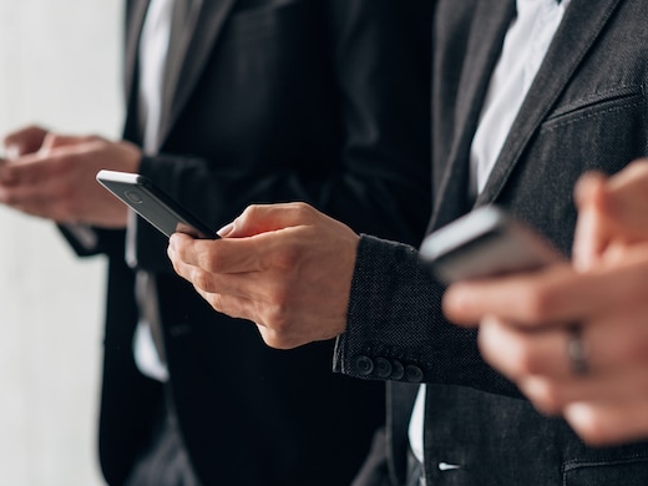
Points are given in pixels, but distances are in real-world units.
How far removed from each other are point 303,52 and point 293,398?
0.47 metres

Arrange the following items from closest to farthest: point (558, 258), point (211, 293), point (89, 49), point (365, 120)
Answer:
1. point (558, 258)
2. point (211, 293)
3. point (365, 120)
4. point (89, 49)

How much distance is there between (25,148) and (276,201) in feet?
1.33

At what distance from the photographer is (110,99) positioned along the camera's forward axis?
6.76ft

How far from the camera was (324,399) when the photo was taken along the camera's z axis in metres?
1.25

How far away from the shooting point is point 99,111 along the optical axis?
81.9 inches

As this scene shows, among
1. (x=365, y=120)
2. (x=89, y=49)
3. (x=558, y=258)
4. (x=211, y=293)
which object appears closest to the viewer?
(x=558, y=258)

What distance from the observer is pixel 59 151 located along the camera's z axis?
1.21 meters

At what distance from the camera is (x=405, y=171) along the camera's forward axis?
1228 mm

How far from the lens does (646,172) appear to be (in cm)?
44

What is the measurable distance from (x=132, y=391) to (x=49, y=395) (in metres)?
0.92

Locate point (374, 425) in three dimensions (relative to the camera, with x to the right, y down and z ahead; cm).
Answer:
(7, 26, 128)

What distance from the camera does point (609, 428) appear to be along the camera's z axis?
16.7 inches

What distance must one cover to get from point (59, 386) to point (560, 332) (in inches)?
80.3

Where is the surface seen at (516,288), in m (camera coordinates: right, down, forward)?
(0.09, 0.02, 0.41)

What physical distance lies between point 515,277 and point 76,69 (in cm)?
182

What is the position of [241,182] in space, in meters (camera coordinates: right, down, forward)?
(-0.11, -0.08, 1.20)

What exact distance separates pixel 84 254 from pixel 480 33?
72 cm

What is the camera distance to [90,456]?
2.31 m

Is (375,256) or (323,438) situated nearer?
(375,256)

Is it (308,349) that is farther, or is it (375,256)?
(308,349)

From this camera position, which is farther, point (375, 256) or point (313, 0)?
point (313, 0)

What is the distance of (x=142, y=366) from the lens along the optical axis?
1.43 m
